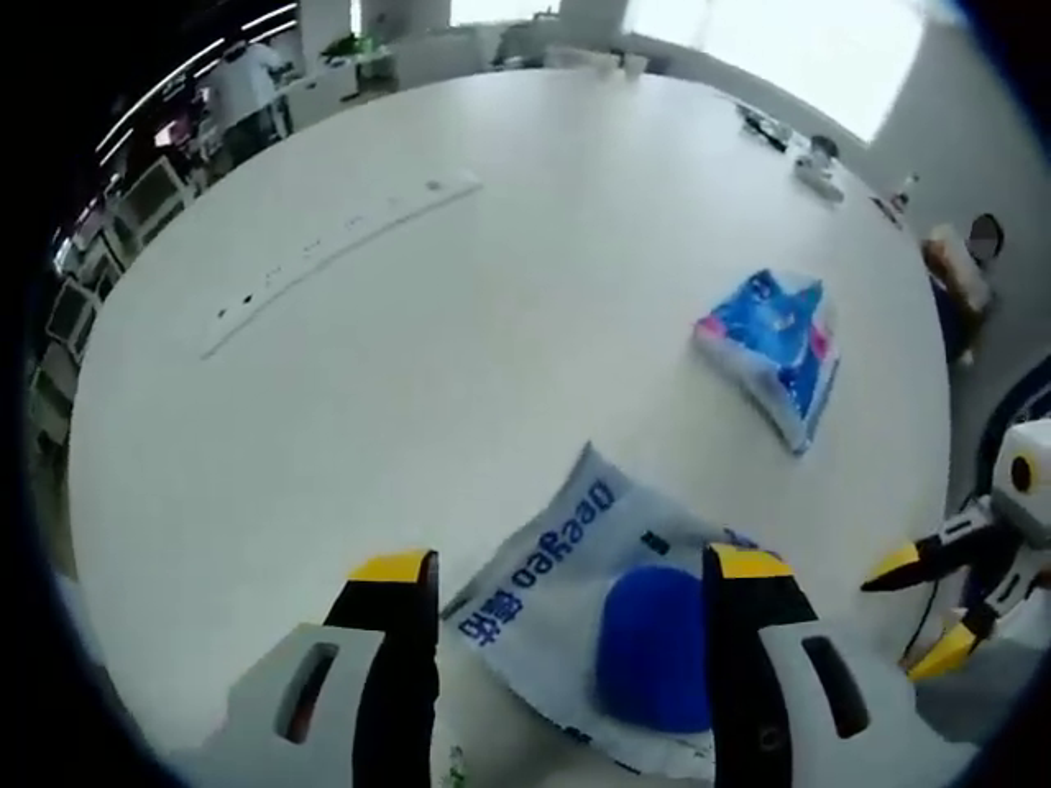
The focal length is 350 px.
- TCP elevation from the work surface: 3.2 cm
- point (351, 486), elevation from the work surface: 0.0 cm
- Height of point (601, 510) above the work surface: 1.5 cm
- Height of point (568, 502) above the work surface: 2.6 cm
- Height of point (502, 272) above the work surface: 0.0 cm
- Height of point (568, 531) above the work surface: 2.1 cm
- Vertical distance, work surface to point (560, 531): 2.3 cm
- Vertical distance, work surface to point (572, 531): 1.9 cm
